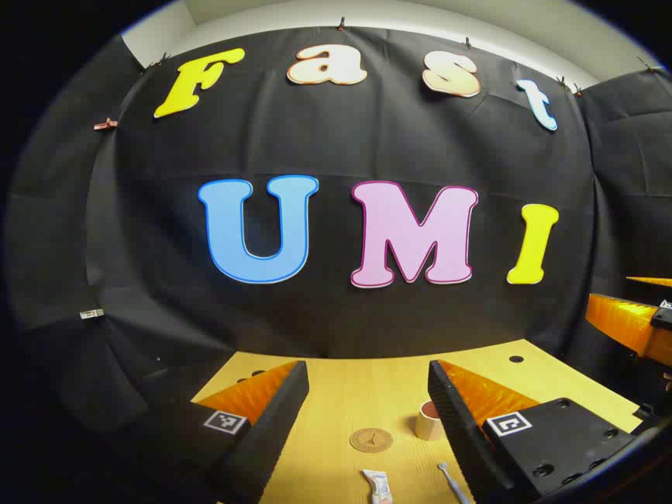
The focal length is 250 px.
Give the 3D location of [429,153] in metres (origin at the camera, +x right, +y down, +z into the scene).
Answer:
(0.247, -0.309, 0.597)

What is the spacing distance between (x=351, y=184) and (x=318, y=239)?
0.187 metres

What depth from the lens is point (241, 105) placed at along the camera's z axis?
0.571m

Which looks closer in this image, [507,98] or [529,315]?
[507,98]

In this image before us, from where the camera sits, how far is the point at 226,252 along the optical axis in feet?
2.165

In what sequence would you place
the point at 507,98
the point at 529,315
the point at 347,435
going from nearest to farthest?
the point at 347,435 → the point at 507,98 → the point at 529,315

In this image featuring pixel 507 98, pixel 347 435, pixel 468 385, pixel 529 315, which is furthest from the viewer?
pixel 529 315

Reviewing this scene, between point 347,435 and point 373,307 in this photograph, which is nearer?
point 347,435

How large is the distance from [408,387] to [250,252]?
2.007 ft

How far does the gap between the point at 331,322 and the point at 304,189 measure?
1.433 feet

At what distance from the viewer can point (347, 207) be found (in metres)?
0.637

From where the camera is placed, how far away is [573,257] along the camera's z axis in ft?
1.978

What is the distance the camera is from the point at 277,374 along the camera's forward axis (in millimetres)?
127

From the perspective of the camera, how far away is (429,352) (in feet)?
2.418

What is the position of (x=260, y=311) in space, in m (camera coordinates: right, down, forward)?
(-0.234, 0.200, 0.709)

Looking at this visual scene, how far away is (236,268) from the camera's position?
2.192ft

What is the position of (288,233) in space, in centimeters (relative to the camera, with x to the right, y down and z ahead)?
(-12.6, -5.5, 64.9)

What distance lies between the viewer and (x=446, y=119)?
1.860 feet

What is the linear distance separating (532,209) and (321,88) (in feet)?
2.521

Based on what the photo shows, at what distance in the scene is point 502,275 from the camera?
65.2cm

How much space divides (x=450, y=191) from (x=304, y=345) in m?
0.691

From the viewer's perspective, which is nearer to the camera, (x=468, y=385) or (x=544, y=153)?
(x=468, y=385)

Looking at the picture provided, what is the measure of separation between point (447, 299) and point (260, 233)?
1.912 feet
